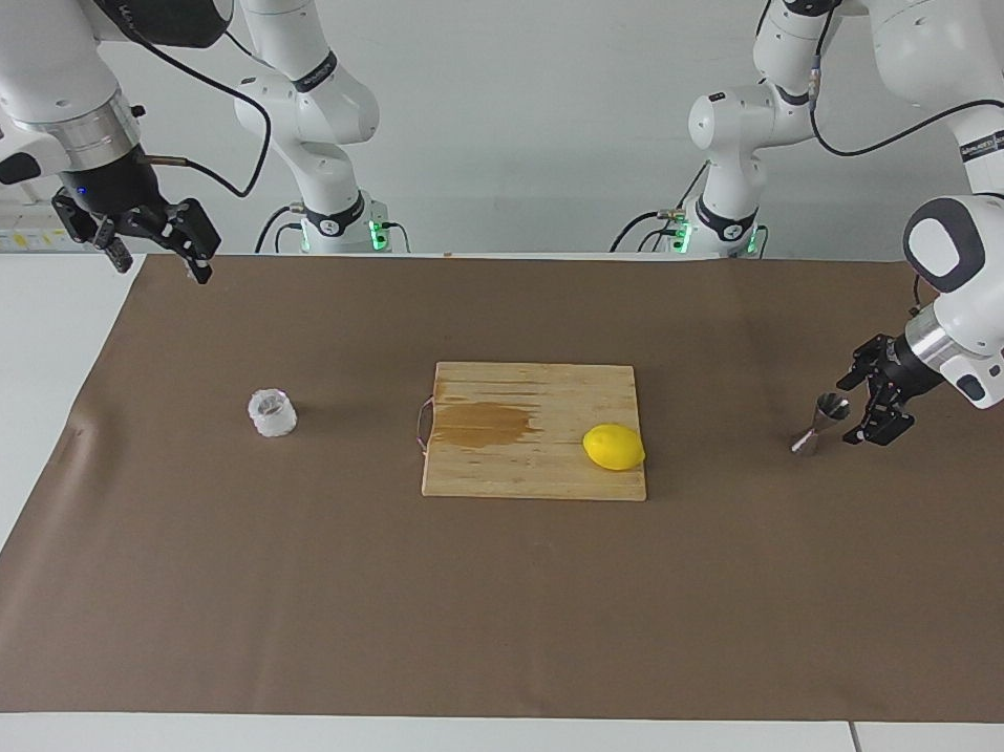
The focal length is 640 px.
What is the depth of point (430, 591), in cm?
87.2
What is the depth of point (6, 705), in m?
0.781
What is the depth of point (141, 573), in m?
0.880
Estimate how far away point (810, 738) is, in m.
0.770
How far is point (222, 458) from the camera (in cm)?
98.6
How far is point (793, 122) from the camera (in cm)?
111.4
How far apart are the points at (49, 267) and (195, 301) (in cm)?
30.7
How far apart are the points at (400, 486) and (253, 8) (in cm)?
74.5
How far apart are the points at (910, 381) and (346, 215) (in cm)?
101.8
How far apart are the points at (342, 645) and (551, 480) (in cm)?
35.7
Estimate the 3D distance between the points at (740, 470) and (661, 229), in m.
0.649
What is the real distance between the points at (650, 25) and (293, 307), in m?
1.055
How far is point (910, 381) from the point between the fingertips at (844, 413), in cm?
14.4
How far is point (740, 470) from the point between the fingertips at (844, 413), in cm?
16.8
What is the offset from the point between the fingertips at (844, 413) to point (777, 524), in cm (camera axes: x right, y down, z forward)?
-9.2, 16.1, 0.7
